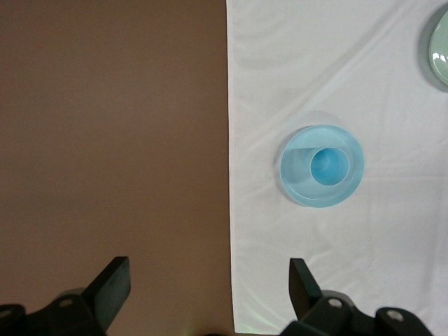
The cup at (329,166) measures 3.1 in across.
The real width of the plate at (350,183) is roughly 7.4 in.
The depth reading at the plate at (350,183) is 23.7 in.
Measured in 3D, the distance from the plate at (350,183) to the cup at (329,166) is 2.6 in.
